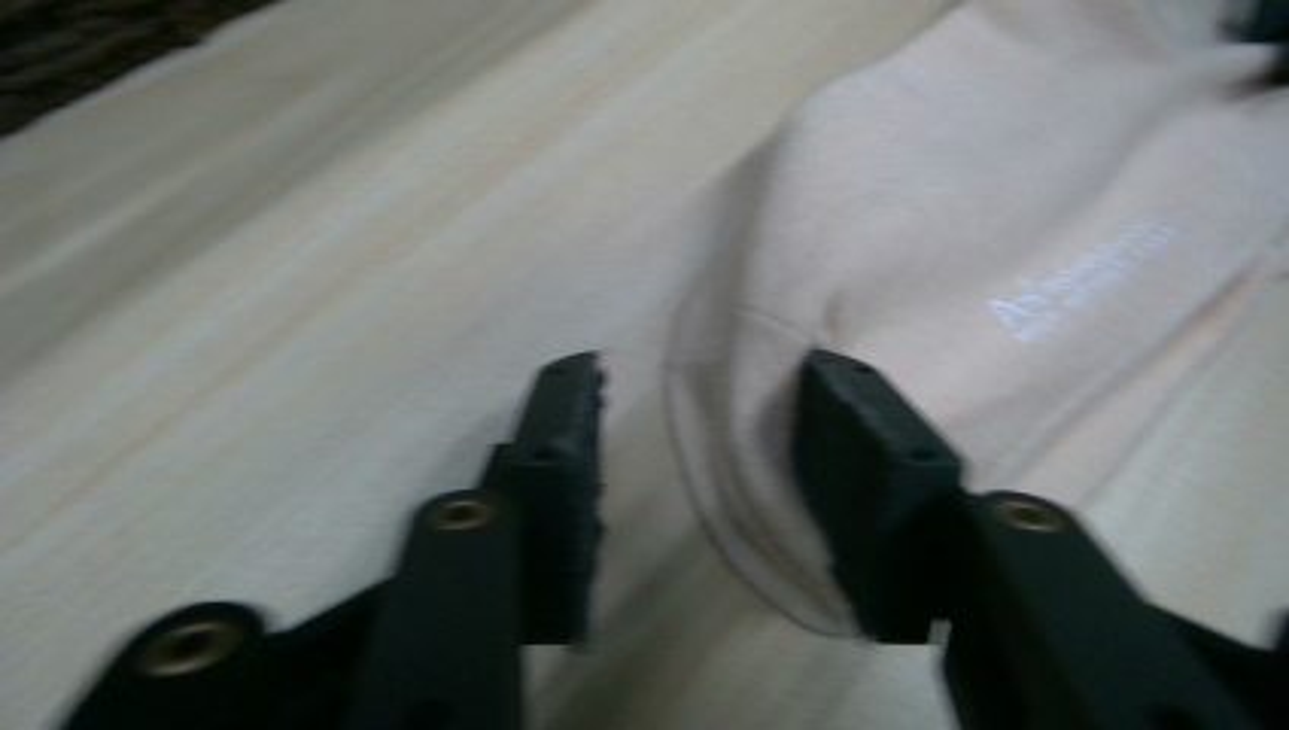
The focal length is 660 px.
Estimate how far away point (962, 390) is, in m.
0.107
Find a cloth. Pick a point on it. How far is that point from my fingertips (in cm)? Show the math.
Where the fingertips would meet: pixel (700, 409), depth ≈ 11.4 cm
Cloth: pixel (1016, 232), depth ≈ 12.7 cm
Ahead = object depth - fingertip depth = 12.7 - 11.4 = 1.3 cm
Right of the fingertips ≈ 6.3 cm
Down from the fingertips ≈ -3.3 cm
Straight-line distance = √(ahead² + right² + down²) = √(1.3² + 6.3² + (-3.3)²) = 7.2 cm
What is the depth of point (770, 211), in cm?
12.1
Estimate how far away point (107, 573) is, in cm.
10.5
